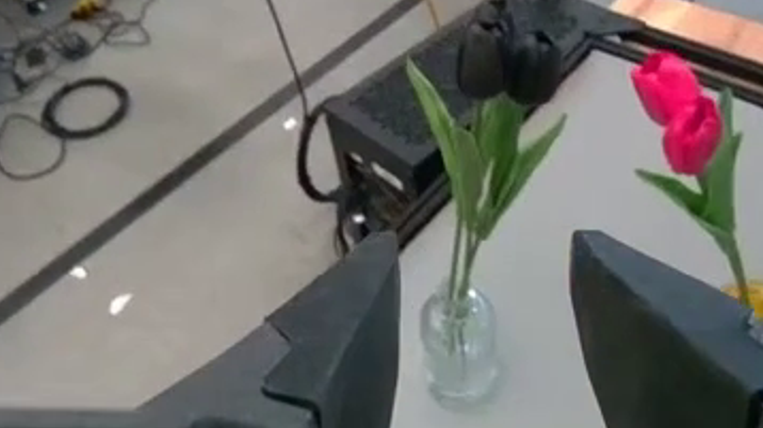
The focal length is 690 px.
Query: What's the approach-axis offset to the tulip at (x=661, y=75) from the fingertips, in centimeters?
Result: ~28.3 centimeters
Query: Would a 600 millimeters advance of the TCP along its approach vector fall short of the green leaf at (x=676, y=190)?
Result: no
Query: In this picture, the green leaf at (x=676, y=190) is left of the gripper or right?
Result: right
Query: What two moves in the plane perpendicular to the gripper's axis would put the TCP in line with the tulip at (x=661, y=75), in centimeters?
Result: right by 12.5 centimeters; down by 3.5 centimeters
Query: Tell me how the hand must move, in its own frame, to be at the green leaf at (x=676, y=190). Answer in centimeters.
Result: right by 14.4 centimeters; down by 10.8 centimeters; forward by 28.9 centimeters
